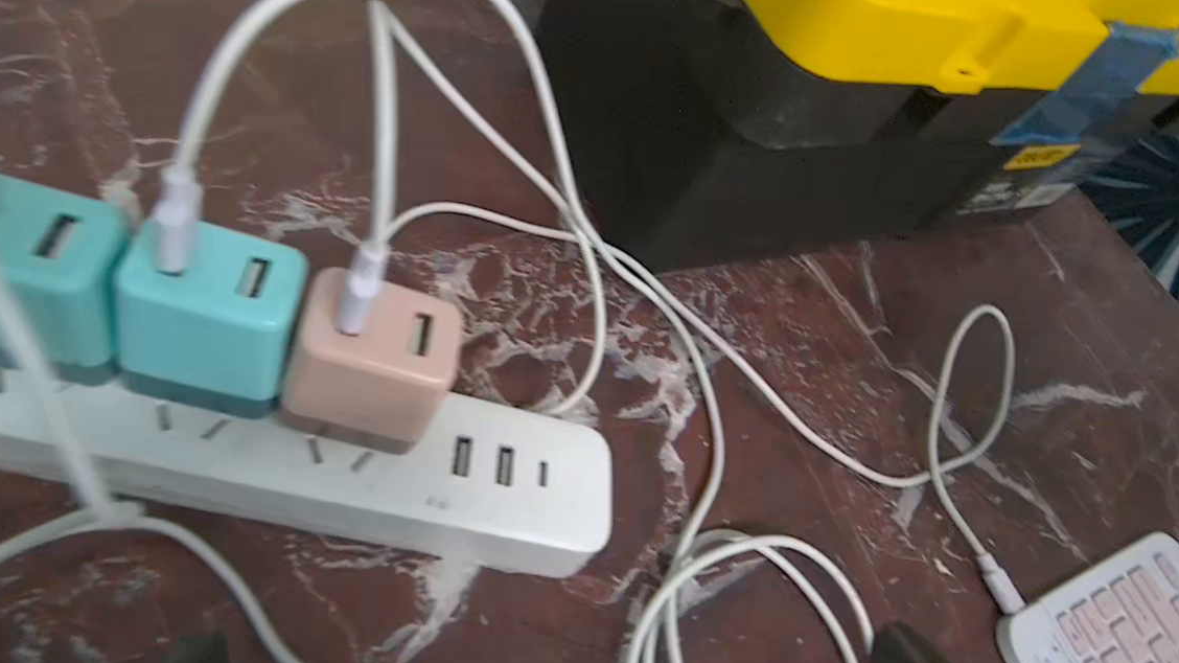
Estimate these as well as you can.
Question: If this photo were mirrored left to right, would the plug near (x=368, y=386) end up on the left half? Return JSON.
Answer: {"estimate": "no"}

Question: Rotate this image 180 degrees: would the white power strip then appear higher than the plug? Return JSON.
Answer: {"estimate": "yes"}

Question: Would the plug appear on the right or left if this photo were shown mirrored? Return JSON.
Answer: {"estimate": "right"}

